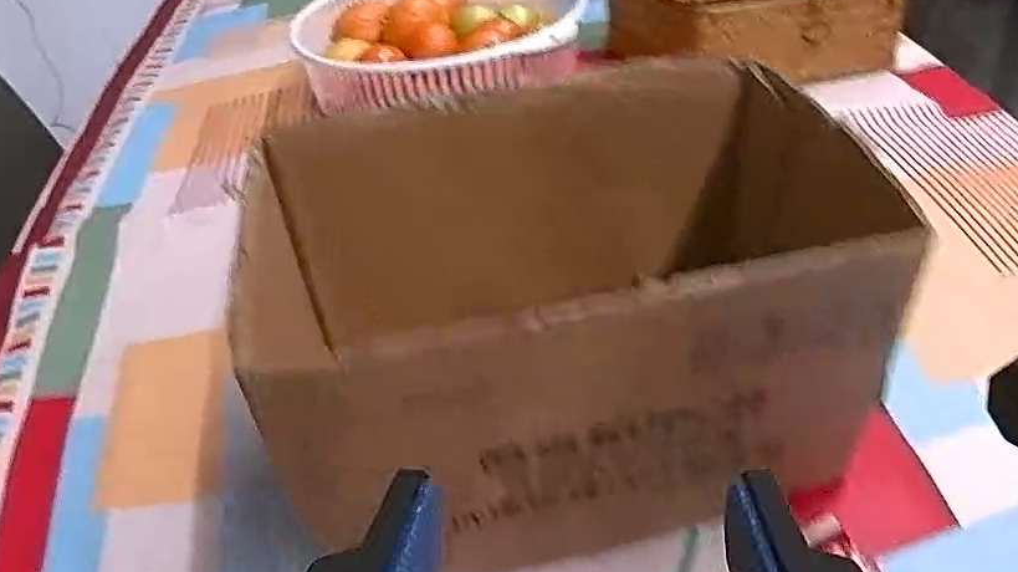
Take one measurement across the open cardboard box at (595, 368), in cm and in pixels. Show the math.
Physical size ~ 19.9 cm
Edge pixels: (545, 86), (626, 541)
Size in pixels = sqrt((626 - 545)**2 + (541 - 86)**2) = 462 px
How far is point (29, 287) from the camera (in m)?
0.452
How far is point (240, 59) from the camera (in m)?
0.750
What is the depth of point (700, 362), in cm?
24.3
